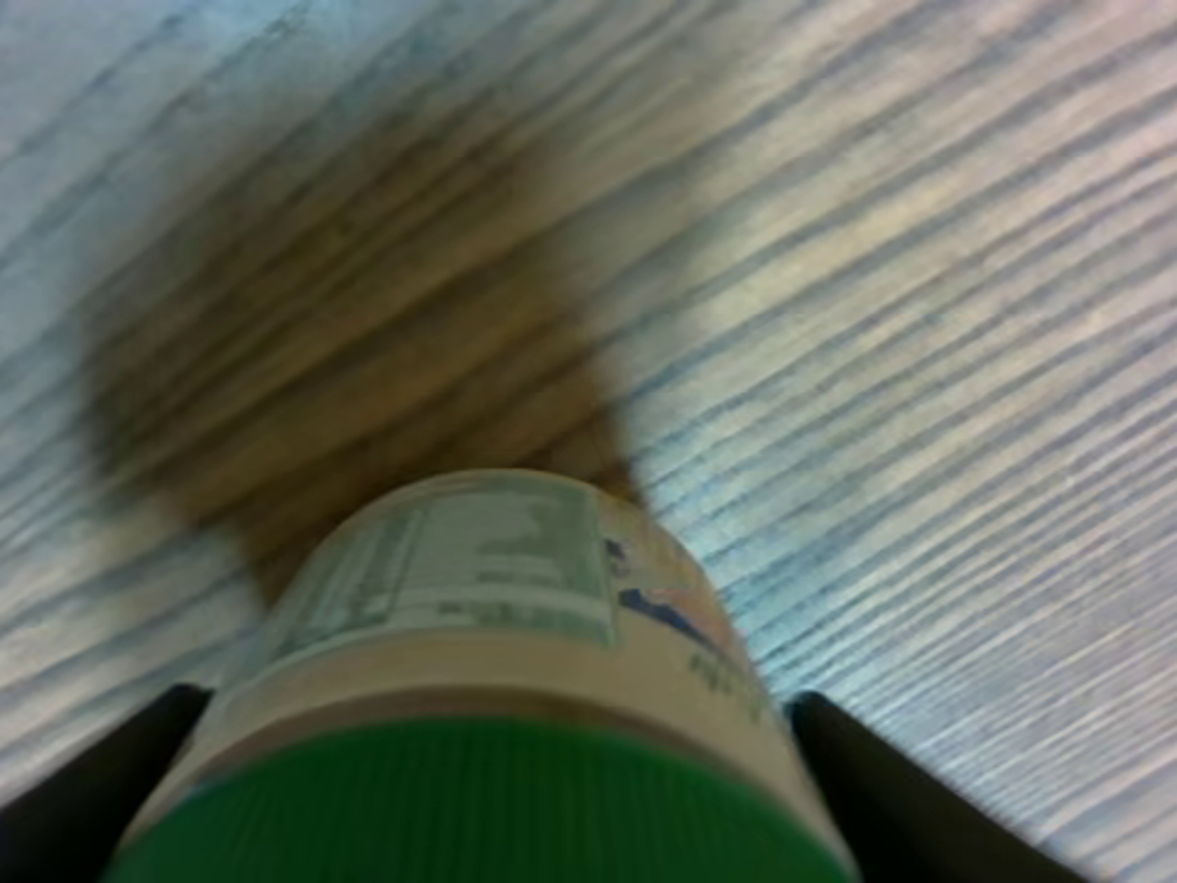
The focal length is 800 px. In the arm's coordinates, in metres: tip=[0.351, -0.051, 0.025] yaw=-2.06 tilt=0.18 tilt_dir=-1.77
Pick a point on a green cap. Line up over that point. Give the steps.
Green cap: pixel (459, 798)
Spot straight below the gripper: (469, 582)
Offset right in the image ≈ -0.008 m
Offset up in the image ≈ 0.023 m (measured parallel to the ground, though from here the point appears below the landing spot)
Image right, in the arm's axes = (cos(yaw), sin(yaw)) = (cos(-2.06), sin(-2.06)) = (-0.470, -0.883)
Image up, in the arm's axes = (-sin(yaw), cos(yaw)) = (0.883, -0.470)
Move = offset right × image right + offset up × image up = -0.008 × (-0.470, -0.883) + 0.023 × (0.883, -0.470) = (0.024, -0.004) m
Goal = tip + move = (0.351, -0.051) + (0.024, -0.004) = (0.375, -0.055) m
Distance to move = √(0.024² + (-0.004)²) = 0.024 m
Lined up to begin with (within 0.02 m)? 0.024 ≥ 0.02, so no
